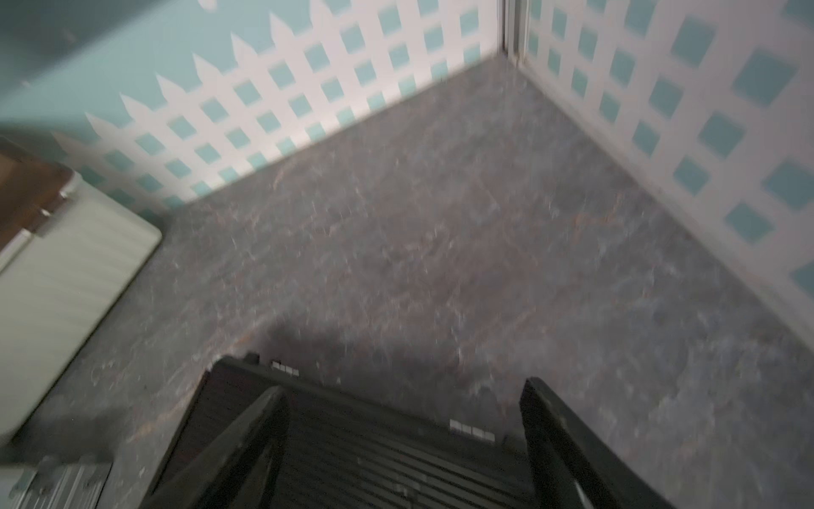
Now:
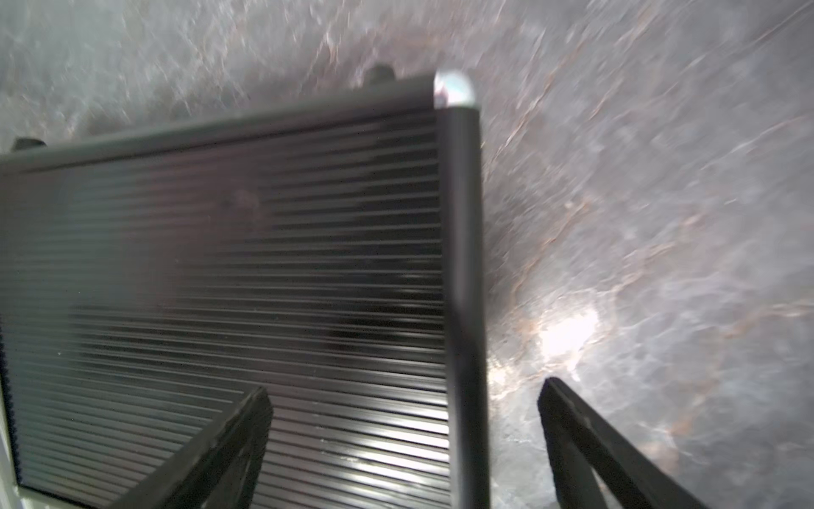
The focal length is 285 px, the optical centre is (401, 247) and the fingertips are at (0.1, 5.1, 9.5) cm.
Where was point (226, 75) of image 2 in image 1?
[381, 342]
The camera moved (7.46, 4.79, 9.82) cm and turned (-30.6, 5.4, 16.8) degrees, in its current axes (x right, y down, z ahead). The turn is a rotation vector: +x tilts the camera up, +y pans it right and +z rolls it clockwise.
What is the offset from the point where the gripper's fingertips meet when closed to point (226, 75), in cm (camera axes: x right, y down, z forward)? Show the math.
Match in image 1: (381, 342)
Lens distortion: small
Without the rotation = (381, 342) rotated by (30.6, -5.4, -16.8) degrees = (360, 193)
Parallax in x = 360 - 226 = 134 px
Pixels from centre = 360 - 401 = -41 px
Depth = (focal length * move right - pixels from centre * move ahead) / parallax = (285 * 7.46 - (-41) * 9.82) / 134 = (2126.1 - (-402.62)) / 134 = 2528.72 / 134 = 18.9 cm
Right of the camera ~ -11.6 cm
Down from the camera ~ -10.6 cm
Offset = (right, down, depth) - fingertips = (-11.6, -10.6, 18.9) - (0.1, 5.1, 9.5) = (-11.7, -15.7, 9.4) cm
Would the fingertips close on that exact spot? no
